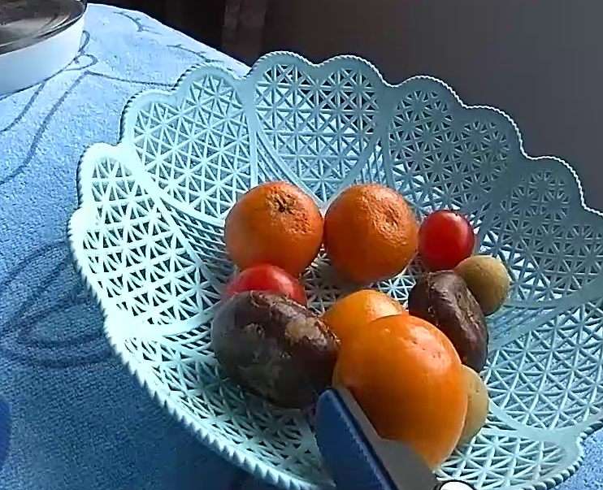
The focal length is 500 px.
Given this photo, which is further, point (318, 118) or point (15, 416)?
point (318, 118)

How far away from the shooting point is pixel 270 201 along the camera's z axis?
0.608 ft

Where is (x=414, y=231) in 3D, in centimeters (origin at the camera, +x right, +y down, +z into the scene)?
(4.6, -0.6, 19.8)

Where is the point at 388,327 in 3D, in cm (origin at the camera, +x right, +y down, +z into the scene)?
(2.2, 2.0, 12.4)

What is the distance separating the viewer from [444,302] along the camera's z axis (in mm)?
168

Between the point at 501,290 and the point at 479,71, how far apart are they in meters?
0.603

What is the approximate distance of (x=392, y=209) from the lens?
0.193 meters

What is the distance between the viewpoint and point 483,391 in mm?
144

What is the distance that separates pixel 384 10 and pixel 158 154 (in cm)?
75.2

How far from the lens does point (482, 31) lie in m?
0.664

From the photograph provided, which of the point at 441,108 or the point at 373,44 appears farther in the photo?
the point at 373,44

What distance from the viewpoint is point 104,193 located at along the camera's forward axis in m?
0.163

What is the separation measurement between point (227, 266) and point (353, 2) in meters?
0.826

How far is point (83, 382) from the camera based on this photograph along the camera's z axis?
15.2 centimetres

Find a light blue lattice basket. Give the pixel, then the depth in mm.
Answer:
[339,116], 250 mm

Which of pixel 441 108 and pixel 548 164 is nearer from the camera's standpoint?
pixel 548 164

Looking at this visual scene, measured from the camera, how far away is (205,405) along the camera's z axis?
129 millimetres

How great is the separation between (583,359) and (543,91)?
565 millimetres
